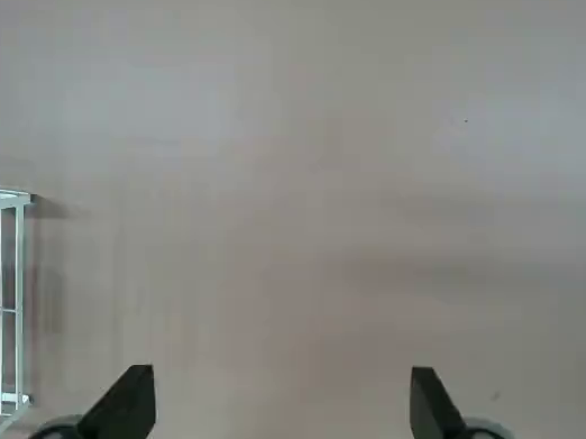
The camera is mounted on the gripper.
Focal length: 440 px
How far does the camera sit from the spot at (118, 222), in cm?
58.7 cm
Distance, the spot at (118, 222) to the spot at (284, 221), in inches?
8.7 in
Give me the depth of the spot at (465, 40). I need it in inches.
21.2 in
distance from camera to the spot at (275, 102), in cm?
55.7 cm
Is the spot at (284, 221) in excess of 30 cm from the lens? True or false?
True
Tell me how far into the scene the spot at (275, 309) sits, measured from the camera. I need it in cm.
59.8 cm
